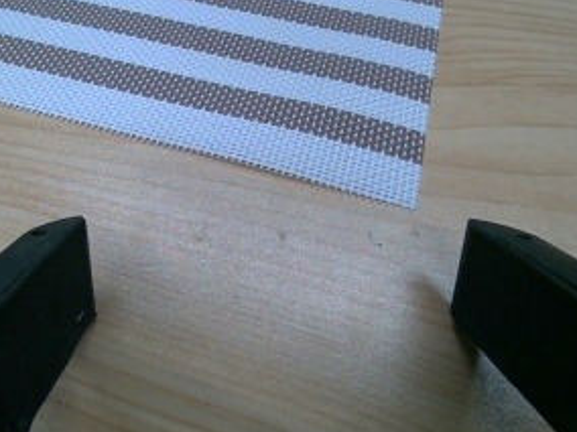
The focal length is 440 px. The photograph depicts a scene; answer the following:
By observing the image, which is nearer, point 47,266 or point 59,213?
point 47,266

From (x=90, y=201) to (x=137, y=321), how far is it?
0.035 m

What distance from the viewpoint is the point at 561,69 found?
5.93 inches

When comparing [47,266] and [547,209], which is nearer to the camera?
[47,266]

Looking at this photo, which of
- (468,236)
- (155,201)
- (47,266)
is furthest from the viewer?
(155,201)

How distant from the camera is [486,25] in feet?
0.516

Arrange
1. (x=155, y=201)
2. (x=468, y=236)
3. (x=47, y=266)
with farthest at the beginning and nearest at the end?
1. (x=155, y=201)
2. (x=468, y=236)
3. (x=47, y=266)

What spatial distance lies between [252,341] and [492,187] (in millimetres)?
77

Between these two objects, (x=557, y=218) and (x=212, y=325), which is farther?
(x=557, y=218)

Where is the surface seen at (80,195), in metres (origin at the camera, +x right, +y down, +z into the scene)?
(-0.055, -0.005, 0.110)

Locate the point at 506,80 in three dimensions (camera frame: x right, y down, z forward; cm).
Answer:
(6.7, -4.3, 14.6)

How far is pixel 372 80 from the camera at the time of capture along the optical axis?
0.455 feet

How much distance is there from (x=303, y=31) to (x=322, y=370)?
0.348 ft

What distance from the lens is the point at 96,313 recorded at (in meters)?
0.097

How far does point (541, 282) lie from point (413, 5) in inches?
4.64

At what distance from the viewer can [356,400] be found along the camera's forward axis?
3.77 inches

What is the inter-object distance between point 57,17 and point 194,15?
0.046m

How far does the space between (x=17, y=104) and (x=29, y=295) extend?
8.4cm

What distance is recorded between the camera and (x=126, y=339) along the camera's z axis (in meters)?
0.095

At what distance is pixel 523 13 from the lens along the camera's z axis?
0.162 meters

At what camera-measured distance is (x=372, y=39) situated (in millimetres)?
147

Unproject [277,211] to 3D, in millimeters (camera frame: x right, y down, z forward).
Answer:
(-3, -1, 115)

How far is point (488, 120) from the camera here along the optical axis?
5.40 inches
